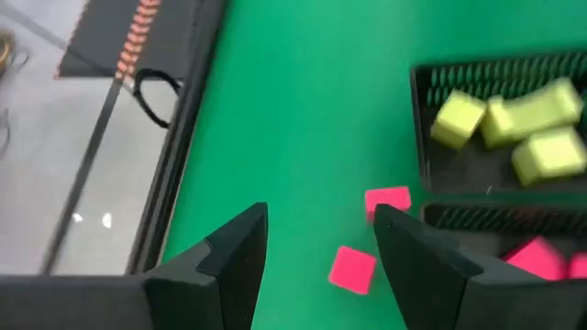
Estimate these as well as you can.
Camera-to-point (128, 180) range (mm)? Close to 1343 mm.
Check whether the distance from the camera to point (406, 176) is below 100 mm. no
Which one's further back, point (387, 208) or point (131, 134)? Point (131, 134) lies farther out.
